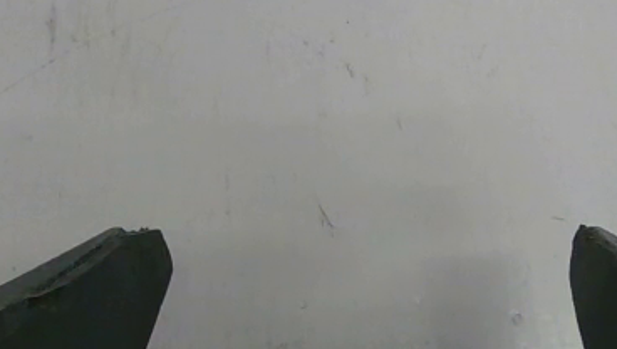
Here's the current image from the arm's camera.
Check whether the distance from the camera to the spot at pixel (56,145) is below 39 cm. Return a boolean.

true

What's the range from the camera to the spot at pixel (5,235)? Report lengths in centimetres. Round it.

About 20 cm.

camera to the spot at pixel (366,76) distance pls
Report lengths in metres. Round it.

The depth is 0.20 m.

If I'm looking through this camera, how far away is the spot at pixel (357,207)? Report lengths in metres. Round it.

It's about 0.20 m away.

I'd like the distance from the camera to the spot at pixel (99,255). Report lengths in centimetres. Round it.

Roughly 13 cm from the viewpoint.

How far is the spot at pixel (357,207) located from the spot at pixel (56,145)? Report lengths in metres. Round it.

Estimated: 0.09 m.

